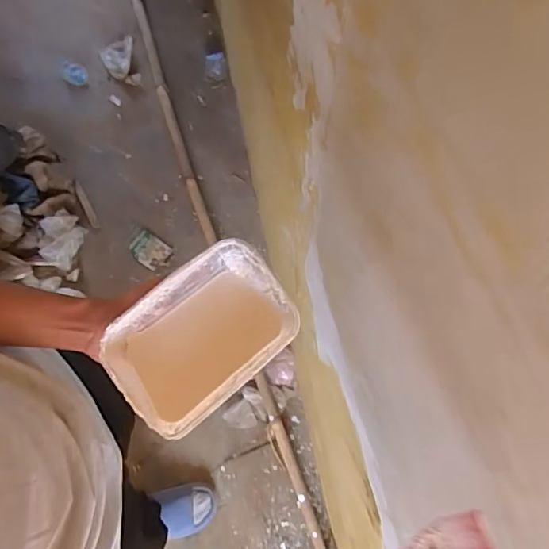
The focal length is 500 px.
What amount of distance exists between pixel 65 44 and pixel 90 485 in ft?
5.67

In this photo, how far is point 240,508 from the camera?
1314 millimetres

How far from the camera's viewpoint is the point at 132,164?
1624 mm

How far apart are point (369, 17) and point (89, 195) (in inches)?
50.98

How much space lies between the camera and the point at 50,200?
1491 millimetres

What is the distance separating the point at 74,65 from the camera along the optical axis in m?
1.66

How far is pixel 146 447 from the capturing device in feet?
4.38

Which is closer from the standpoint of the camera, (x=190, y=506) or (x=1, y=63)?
(x=190, y=506)

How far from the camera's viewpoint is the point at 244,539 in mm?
1285

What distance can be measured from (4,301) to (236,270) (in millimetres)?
213

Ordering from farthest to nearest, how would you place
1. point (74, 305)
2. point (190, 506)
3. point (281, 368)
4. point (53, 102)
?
point (53, 102) → point (281, 368) → point (190, 506) → point (74, 305)

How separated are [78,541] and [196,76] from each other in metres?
1.57

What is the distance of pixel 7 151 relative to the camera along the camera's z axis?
1.43 metres

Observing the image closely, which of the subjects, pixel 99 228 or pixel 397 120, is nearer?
pixel 397 120

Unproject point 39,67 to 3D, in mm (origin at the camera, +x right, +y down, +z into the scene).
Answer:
(-786, -691, 1672)

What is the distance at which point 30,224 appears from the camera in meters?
1.46

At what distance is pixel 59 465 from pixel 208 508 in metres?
0.96

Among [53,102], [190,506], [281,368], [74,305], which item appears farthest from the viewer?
[53,102]

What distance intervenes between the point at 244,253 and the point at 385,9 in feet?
0.85

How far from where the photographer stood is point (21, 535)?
13.99 inches

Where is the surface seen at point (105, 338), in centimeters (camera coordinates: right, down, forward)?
(-14.8, 5.6, 43.8)

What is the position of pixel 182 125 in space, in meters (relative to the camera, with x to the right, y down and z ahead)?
(-0.299, -0.486, 1.635)
